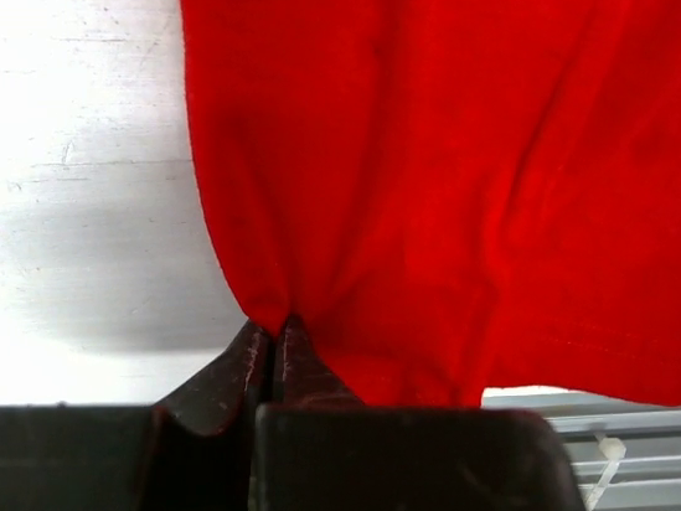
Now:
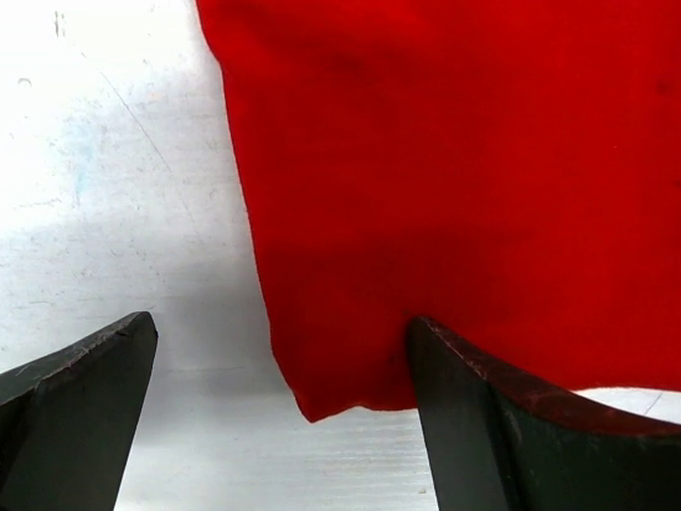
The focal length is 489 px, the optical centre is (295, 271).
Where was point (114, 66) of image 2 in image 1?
out of view
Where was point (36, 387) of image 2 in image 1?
on the gripper
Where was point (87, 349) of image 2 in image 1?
on the gripper
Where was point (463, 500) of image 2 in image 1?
on the gripper
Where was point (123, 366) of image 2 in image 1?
on the gripper
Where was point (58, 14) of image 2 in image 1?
out of view
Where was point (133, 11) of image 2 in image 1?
out of view
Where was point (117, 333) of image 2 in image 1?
on the gripper
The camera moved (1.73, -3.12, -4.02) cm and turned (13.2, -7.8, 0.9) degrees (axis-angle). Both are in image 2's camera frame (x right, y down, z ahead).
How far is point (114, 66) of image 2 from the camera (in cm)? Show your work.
Same point in image 1: out of view, so can't triangulate
Depth ≈ 13.0 cm
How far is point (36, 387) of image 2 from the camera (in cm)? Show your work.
Same point in image 1: it moves with the camera, so can't triangulate
Depth ≈ 8.9 cm
